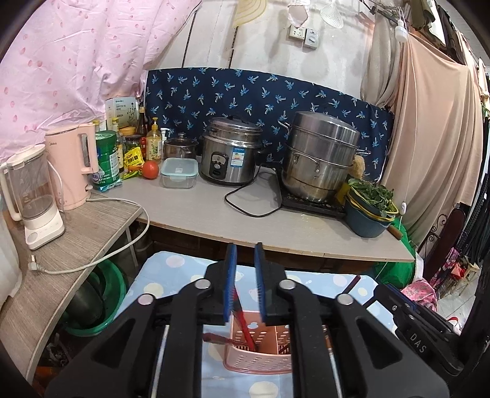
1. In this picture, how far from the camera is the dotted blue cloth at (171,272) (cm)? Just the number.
41.0
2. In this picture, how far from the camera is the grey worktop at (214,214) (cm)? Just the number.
59.7
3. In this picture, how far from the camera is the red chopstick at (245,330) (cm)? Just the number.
20.9
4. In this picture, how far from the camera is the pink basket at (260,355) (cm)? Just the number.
16.5
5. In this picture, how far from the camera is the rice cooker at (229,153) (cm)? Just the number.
70.7
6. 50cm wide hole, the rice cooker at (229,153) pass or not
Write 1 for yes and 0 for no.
1
